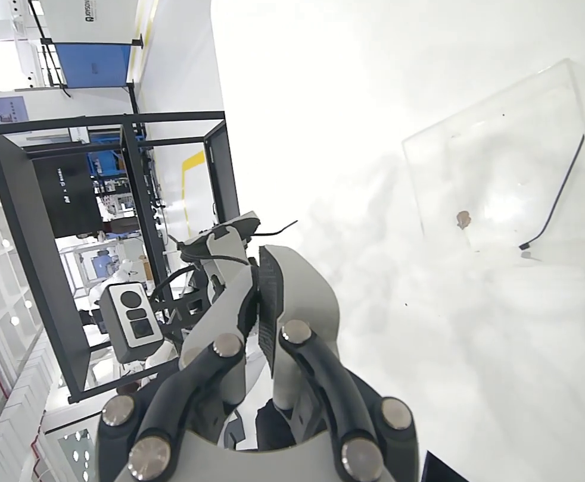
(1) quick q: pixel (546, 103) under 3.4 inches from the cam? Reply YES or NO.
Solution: NO
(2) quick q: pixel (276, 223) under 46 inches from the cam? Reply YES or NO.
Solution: YES
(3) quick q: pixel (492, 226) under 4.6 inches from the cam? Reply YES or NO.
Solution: NO
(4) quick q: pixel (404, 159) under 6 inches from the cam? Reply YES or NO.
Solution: NO
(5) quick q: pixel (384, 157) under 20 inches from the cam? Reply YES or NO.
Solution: YES
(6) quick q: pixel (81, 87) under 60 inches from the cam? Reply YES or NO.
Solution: NO
